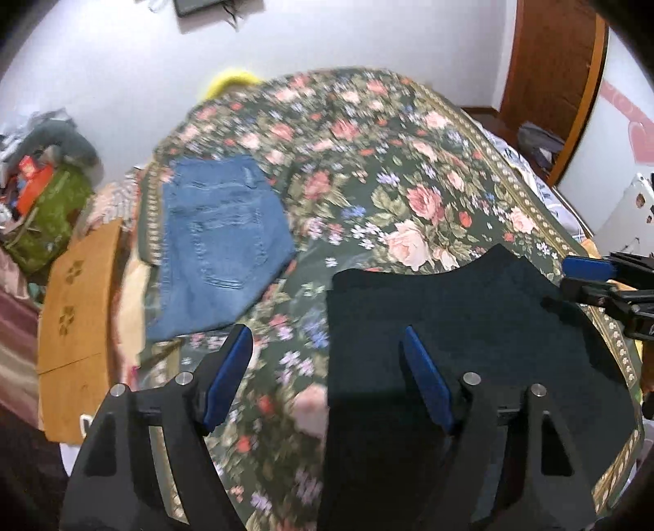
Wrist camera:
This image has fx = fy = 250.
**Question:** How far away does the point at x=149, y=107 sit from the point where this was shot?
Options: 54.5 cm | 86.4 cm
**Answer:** 86.4 cm

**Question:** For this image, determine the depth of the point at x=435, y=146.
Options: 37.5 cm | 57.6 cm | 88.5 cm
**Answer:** 37.5 cm

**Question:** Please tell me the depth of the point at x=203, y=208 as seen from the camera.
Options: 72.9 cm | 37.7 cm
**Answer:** 37.7 cm

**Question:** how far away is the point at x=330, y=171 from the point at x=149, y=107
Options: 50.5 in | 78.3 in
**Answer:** 50.5 in

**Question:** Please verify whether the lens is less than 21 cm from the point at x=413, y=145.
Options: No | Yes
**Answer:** No

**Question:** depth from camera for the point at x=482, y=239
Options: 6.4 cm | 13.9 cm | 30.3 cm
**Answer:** 30.3 cm

